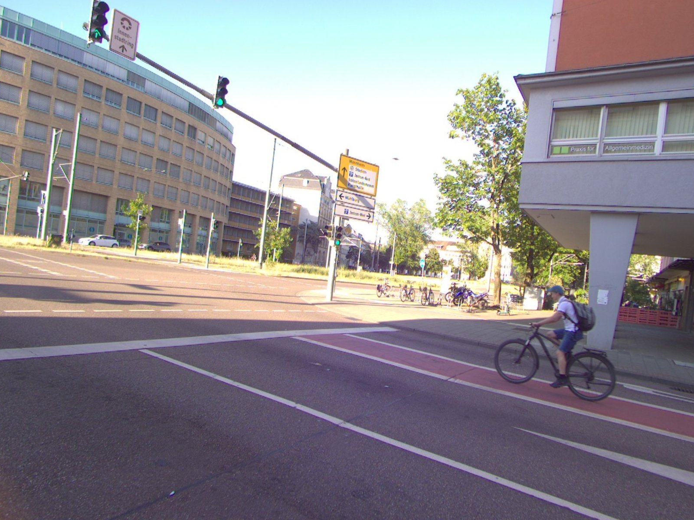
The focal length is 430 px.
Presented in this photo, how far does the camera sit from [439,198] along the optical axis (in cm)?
2741

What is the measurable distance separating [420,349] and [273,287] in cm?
1367

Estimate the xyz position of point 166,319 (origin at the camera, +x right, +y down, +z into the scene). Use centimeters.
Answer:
(-363, 116, 887)

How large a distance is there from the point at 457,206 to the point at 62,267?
74.2 feet

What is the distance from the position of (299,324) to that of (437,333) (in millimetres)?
4166

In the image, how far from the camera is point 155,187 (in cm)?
6883

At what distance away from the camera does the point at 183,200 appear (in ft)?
244

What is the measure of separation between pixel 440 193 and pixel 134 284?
20.6 metres

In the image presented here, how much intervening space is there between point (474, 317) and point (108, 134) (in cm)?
6067

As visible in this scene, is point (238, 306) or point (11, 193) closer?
point (238, 306)

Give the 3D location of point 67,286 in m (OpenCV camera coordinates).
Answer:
(-7.39, 0.68, 11.85)

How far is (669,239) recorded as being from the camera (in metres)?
16.2

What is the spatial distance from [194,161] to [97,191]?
18063 mm

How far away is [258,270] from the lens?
33945mm

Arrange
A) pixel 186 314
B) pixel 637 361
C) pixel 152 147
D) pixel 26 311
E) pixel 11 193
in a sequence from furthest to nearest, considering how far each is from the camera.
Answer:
pixel 152 147 > pixel 11 193 > pixel 637 361 > pixel 186 314 > pixel 26 311

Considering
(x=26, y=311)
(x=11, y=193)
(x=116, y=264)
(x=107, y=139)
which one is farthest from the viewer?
(x=107, y=139)

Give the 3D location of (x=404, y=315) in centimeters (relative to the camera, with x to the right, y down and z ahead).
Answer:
(219, 201, 1601)

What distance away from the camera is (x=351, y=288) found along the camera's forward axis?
1169 inches

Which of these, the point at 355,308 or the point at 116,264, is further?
the point at 116,264

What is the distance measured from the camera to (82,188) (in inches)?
2362

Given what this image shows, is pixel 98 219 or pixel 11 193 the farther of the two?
pixel 98 219

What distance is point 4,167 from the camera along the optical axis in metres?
54.1

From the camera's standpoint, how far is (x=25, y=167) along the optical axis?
5566 cm
